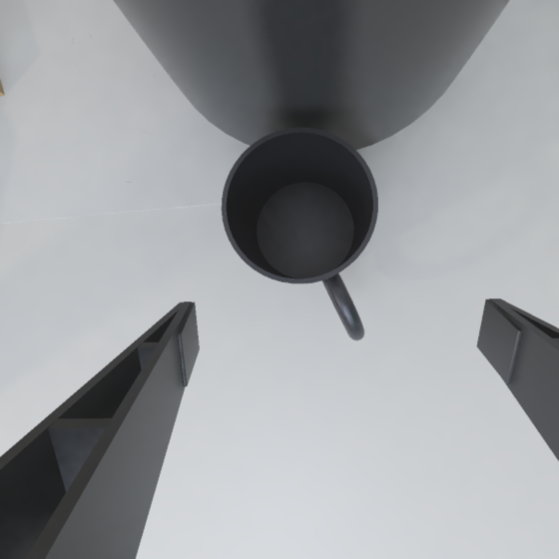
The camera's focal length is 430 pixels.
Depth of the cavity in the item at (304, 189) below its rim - 9.6 cm
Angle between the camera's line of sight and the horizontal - 84°
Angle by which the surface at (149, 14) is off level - 90°
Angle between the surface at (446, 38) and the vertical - 0°
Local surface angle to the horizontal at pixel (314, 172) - 88°
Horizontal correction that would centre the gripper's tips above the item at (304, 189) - 5.7 cm
